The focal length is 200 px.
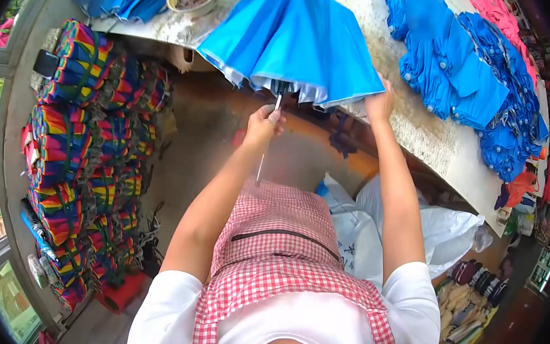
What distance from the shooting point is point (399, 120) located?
46.8 cm

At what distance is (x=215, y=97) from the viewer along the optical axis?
1.085 meters

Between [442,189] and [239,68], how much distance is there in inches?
73.58

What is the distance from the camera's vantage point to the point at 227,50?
1.097 feet

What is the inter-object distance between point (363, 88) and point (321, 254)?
0.351 meters

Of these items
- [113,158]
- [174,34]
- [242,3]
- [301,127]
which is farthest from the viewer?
[301,127]

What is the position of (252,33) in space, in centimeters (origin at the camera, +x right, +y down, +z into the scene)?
(-4.4, -27.7, 33.0)

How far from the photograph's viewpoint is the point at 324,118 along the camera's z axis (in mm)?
1177

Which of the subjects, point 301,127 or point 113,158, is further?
point 301,127

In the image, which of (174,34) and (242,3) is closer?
(242,3)

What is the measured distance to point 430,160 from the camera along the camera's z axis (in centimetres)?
49.3

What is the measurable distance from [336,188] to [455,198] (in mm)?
1261

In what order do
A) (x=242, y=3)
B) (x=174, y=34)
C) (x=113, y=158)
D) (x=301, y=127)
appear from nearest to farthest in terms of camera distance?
(x=242, y=3), (x=174, y=34), (x=113, y=158), (x=301, y=127)

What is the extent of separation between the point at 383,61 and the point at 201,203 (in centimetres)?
57.4

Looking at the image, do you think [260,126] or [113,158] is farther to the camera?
[113,158]

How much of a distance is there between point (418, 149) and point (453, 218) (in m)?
0.473

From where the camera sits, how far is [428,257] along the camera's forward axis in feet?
2.350

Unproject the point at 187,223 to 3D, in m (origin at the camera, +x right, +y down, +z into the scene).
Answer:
(-0.145, 0.086, 0.303)

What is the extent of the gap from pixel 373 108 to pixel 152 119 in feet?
3.973

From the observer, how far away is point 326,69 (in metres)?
0.400

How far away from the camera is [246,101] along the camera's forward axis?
1.137 metres

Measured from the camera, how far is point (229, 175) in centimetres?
34.6

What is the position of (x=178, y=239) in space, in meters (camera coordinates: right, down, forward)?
(-0.155, 0.109, 0.284)
